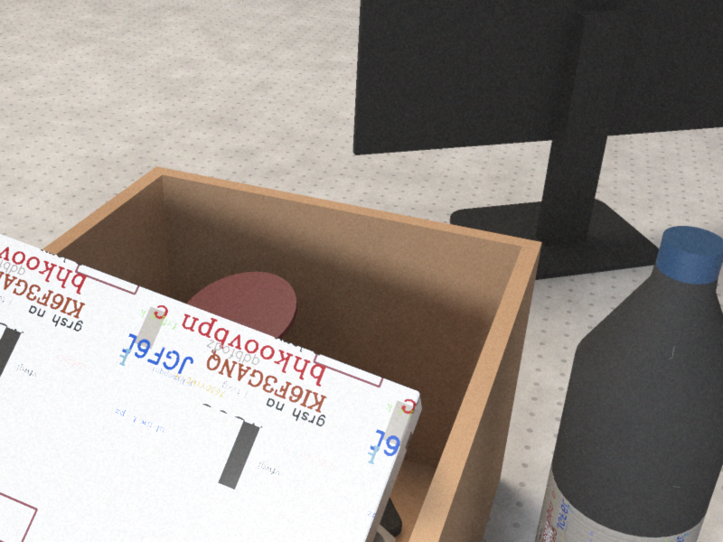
Along the viewing direction, how far away is the monitor near (540,95)?
[A] 320.7 cm [B] 177.0 cm [C] 97.6 cm
C
How far does the camera sit from the spot at (99,528)?
[A] 286.3 cm [B] 38.3 cm [C] 146.4 cm [D] 74.9 cm
B
Which object has the greater depth, the spot at (586,239) or the spot at (497,340)?
[A] the spot at (586,239) [B] the spot at (497,340)
A
Tell me the distance between the camera and the spot at (484,189).
[A] 61.3 cm [B] 31.1 cm [C] 120.6 cm
C
